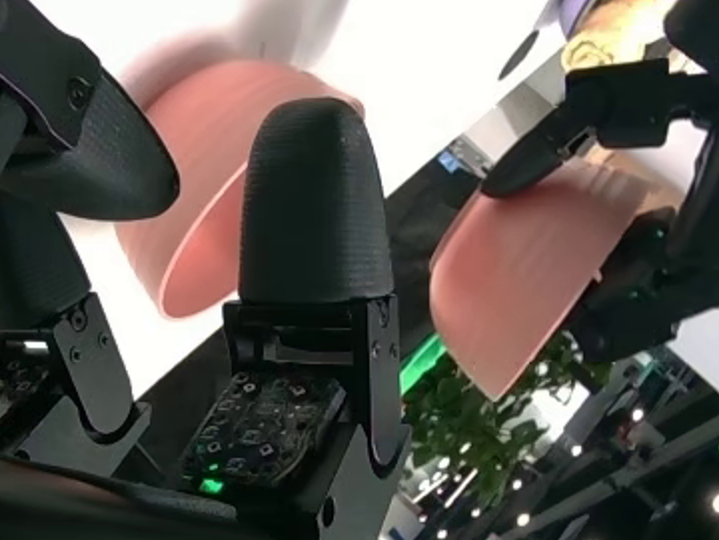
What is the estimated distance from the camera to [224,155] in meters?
0.286

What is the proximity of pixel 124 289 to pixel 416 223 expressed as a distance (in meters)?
0.781

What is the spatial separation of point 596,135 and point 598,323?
2.98 inches

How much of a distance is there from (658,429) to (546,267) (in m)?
4.634

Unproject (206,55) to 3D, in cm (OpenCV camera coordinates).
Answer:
(-6.2, -8.6, 32.3)

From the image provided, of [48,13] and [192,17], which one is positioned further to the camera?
[192,17]

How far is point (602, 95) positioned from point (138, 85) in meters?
0.177

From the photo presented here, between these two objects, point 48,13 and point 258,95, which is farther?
point 258,95

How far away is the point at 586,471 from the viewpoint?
4.629 m

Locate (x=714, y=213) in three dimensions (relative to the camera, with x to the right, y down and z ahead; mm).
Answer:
(125, -20, 288)

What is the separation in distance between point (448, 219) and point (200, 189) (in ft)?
3.015

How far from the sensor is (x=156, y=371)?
57.4 centimetres

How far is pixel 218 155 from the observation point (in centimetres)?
28.7

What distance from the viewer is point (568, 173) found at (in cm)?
34.4

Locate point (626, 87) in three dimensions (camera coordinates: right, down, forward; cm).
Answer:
(10.1, -6.9, 31.3)

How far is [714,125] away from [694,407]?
465.2 centimetres

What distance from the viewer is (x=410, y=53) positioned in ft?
1.749

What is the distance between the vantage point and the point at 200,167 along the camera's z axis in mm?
288

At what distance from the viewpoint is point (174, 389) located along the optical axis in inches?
40.99

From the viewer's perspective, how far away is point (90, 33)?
0.831 feet
